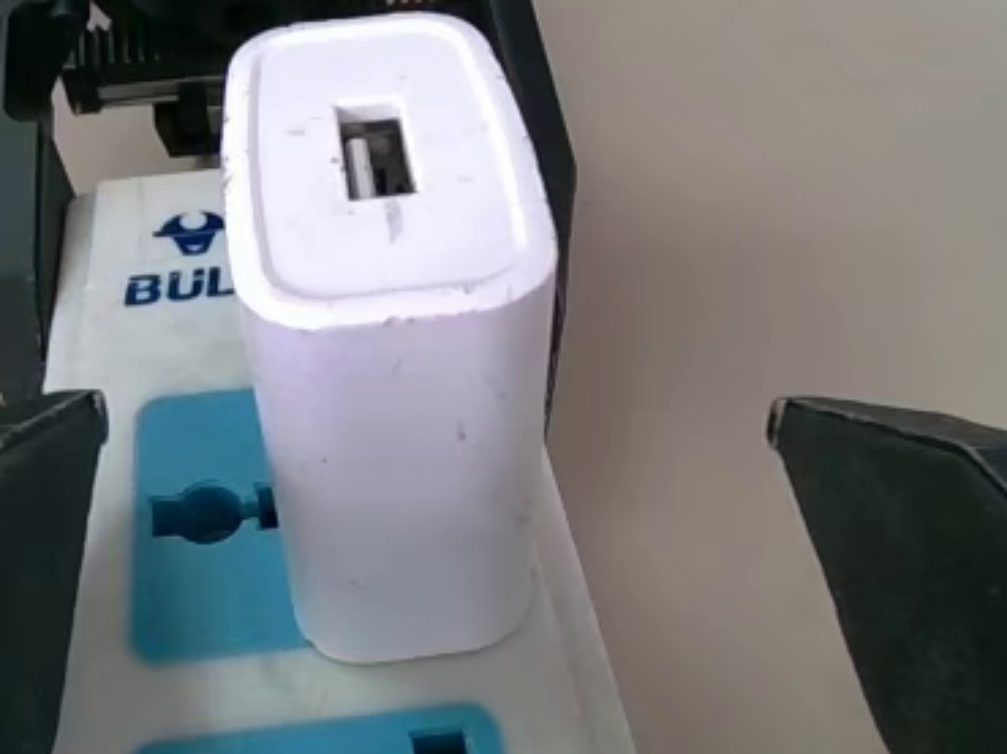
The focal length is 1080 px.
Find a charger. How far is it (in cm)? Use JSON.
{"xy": [398, 355], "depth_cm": 8.6}
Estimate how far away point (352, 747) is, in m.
0.100
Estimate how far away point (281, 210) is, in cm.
9.3
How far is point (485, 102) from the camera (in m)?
0.103
